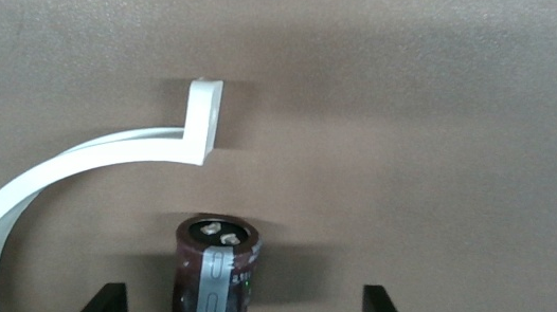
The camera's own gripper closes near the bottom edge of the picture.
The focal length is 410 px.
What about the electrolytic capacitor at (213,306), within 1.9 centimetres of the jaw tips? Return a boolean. False
